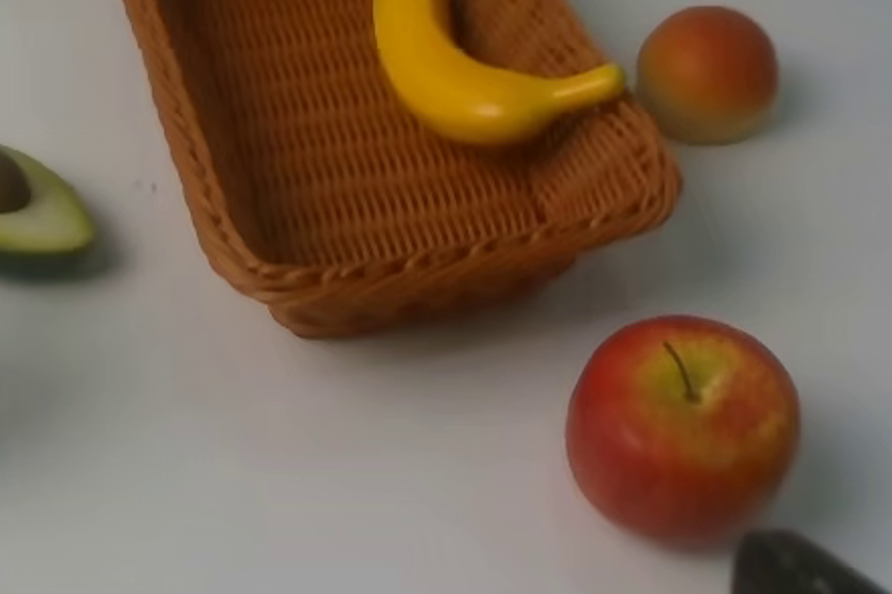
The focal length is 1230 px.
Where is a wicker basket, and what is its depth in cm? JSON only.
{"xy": [432, 286], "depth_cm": 46.4}
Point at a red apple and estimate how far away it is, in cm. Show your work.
Pixel: (684, 424)
Endpoints: (630, 529), (731, 328)
Span in pixels = √((731 - 630)² + (529 - 328)²) = 225 px
True span ≈ 8.1 cm
Distance from the camera = focal length · true span / span in pixels = 1230 · 8.1 / 225 = 44.3 cm
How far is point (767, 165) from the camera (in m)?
0.599
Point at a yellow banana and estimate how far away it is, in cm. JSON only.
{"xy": [440, 35], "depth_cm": 56.7}
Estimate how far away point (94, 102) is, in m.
0.610
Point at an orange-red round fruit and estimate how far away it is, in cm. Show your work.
Pixel: (710, 73)
Endpoints: (708, 7), (708, 144)
Span in pixels = 144 - 7 = 137 px
True span ≈ 6.6 cm
Distance from the camera = focal length · true span / span in pixels = 1230 · 6.6 / 137 = 59.3 cm
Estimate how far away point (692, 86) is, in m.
0.585
